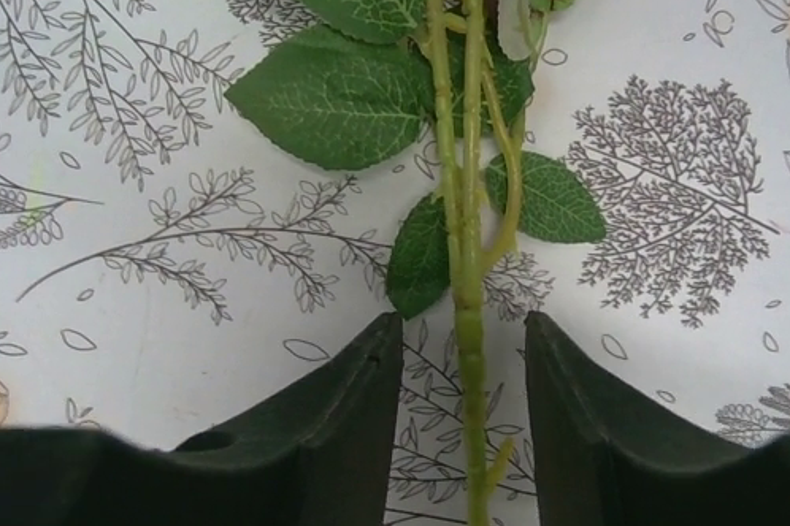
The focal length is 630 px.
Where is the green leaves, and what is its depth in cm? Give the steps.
Location: (341, 97)
Edges: (289, 38), (394, 154)
Span in the image = √((394 - 289)² + (154 - 38)²) = 156 px
Actual span ≈ 3.4 cm
Depth = focal length × actual span / span in the image = 630 × 3.4 / 156 = 13.7 cm
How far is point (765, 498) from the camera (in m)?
0.035
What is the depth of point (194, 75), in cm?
15.6
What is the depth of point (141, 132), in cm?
15.5
